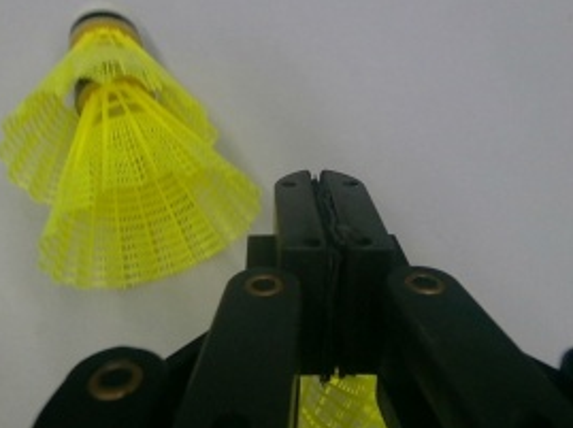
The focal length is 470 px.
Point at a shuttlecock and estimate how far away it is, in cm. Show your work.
Position in the image: (105, 150)
Edges: (48, 78), (178, 271)
Apparent size = √((178 − 48)² + (271 − 78)²) = 233 px
True size ≈ 7.7 cm
Distance from the camera = focal length × true size / apparent size = 470 × 7.7 / 233 = 15.5 cm
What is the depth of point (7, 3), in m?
0.199
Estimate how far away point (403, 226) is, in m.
0.185
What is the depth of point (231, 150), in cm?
18.7
